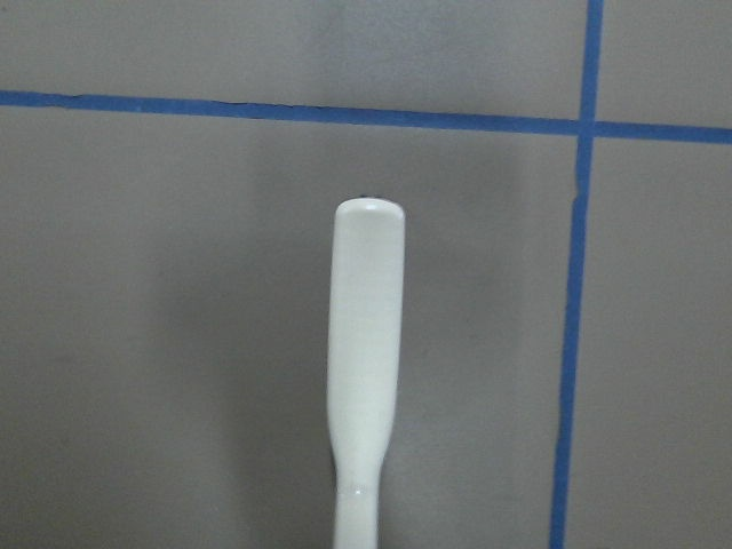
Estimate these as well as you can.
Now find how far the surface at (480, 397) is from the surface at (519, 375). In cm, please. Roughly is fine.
Roughly 3 cm

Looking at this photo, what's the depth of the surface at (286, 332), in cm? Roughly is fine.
Roughly 35 cm

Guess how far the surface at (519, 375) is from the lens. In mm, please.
Roughly 345 mm

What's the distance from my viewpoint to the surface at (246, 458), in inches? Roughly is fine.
Roughly 14 in

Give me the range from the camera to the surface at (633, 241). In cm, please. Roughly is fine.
Roughly 34 cm

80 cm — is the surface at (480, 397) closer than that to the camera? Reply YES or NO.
YES

